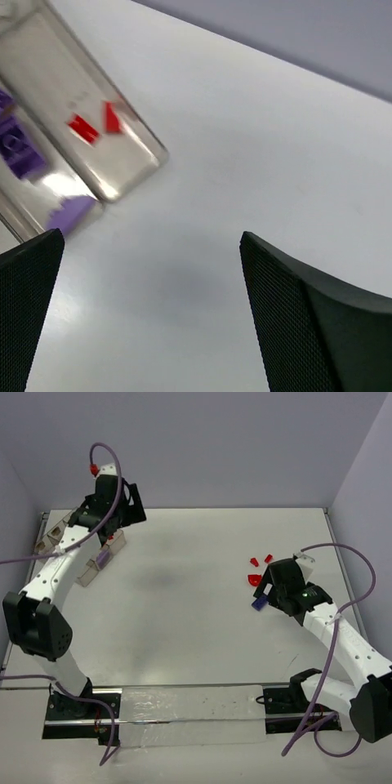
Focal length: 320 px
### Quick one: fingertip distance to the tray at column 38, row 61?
About 29.3 cm.

